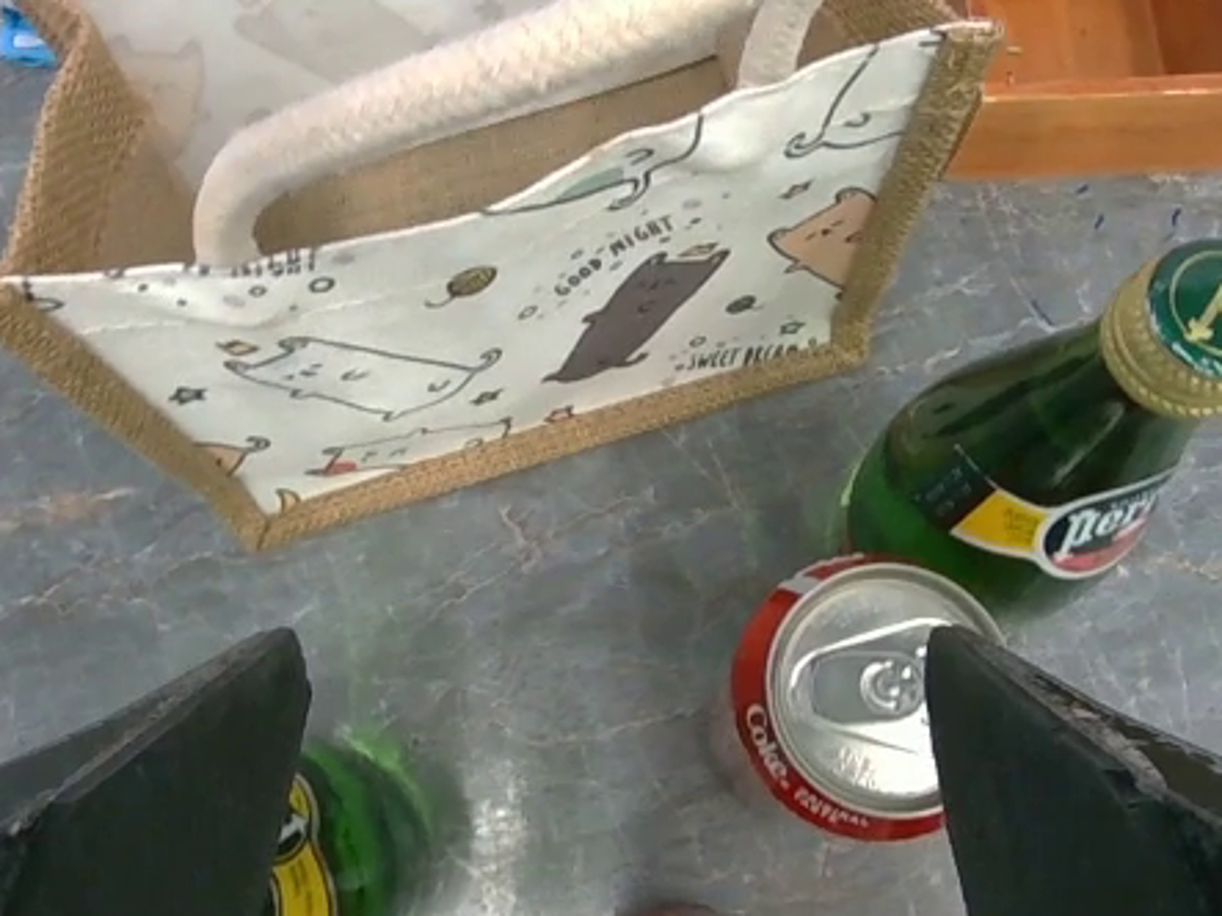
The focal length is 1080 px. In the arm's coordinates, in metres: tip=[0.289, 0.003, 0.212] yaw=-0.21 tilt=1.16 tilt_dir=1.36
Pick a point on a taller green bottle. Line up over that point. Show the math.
Taller green bottle: pixel (1052, 445)
Going straight down, the gripper lands at: (629, 749)
Gap right in the picture ≈ 0.089 m
Gap up in the picture ≈ 0.050 m
Picture right, in the arm's axes = (cos(yaw), sin(yaw)) = (cos(-0.21), sin(-0.21)) = (0.978, -0.208)
Picture up, in the arm's axes = (-sin(yaw), cos(yaw)) = (0.208, 0.978)
Move = gap right × picture right + gap up × picture up = 0.089 × (0.978, -0.208) + 0.050 × (0.208, 0.978) = (0.097, 0.030) m
Goal = tip + move = (0.289, 0.003) + (0.097, 0.030) = (0.386, 0.033) m
Length of the move = √(0.097² + 0.030²) = 0.102 m
Lined up before moving (within 0.02 m)? 0.102 ≥ 0.02, so no
